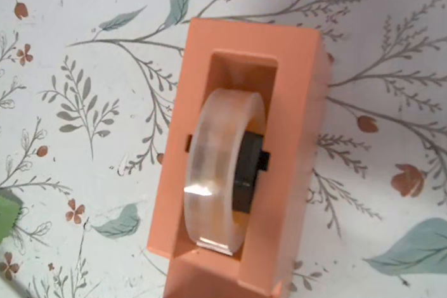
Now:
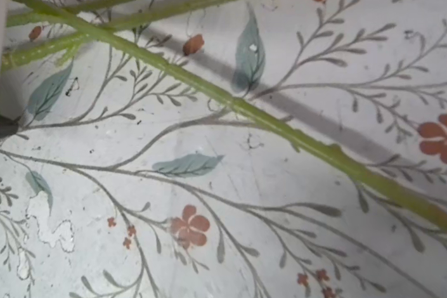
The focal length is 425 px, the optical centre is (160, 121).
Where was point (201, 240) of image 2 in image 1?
out of view
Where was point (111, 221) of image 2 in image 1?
out of view
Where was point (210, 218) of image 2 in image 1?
out of view
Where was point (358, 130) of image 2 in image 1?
out of view
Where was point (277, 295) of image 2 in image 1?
out of view
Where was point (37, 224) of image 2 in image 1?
out of view
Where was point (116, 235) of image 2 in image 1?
out of view
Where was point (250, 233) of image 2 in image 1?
out of view
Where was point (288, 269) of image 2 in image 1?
out of view
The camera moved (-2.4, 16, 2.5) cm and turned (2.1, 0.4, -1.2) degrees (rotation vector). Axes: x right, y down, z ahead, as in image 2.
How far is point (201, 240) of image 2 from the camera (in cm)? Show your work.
In image 1: out of view, so can't triangulate
Depth by eye ≈ 16.0 cm
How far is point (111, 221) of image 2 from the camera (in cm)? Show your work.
In image 1: out of view, so can't triangulate
Depth by eye ≈ 17.6 cm
